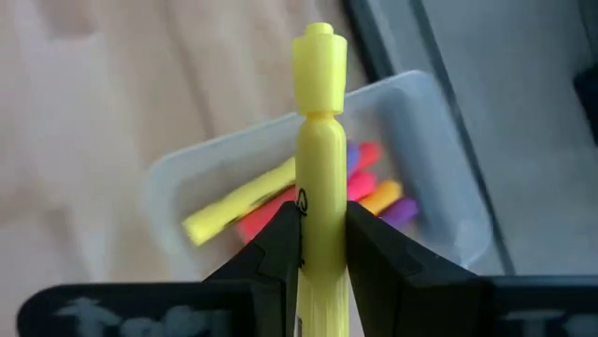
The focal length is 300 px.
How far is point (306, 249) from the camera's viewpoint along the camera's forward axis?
0.308 feet

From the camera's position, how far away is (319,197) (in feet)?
0.30

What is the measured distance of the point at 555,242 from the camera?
351 millimetres

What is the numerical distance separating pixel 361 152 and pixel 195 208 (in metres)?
0.12

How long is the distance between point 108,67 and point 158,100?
0.03 meters

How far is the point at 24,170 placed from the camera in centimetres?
16.8

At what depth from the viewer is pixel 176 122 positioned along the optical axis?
0.20m

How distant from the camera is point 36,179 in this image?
169mm

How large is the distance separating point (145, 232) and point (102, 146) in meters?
0.06

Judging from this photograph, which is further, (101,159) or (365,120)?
(365,120)

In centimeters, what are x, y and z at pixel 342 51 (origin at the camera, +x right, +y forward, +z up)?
(1.4, 9.7, 3.7)

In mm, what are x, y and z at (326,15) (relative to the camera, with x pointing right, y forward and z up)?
(24, 252, 127)

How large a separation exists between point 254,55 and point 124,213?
0.14 metres

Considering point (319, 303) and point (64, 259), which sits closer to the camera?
point (319, 303)

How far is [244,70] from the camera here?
22.1 centimetres

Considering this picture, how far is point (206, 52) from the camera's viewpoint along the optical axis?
0.696 ft

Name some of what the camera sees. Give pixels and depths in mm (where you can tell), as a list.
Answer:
- yellow highlighter [320,140]: 93 mm
- clear bin [449,122]
